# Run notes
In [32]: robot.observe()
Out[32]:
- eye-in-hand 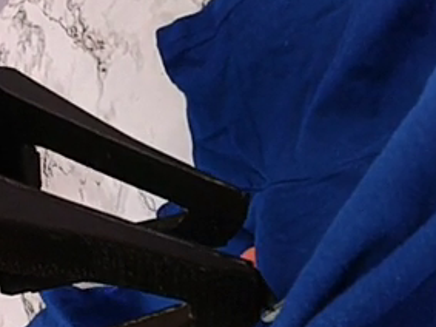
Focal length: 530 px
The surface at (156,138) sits 28cm from the camera.
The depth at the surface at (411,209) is 10cm.
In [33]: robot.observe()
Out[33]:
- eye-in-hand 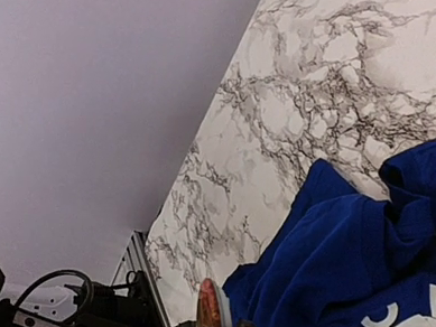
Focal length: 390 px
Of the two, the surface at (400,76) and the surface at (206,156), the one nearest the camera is the surface at (400,76).
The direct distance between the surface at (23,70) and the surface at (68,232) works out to 34cm.
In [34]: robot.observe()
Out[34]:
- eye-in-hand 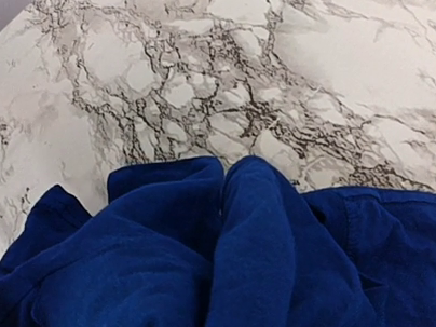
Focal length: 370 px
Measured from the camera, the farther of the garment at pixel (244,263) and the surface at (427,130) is the surface at (427,130).
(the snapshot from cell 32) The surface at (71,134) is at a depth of 13cm.
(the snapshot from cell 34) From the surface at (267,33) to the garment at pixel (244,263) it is 22cm.
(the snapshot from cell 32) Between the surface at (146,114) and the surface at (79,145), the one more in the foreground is the surface at (79,145).
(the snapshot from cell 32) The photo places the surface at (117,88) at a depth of 31cm.
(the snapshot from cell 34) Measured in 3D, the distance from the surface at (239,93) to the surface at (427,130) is 13cm.
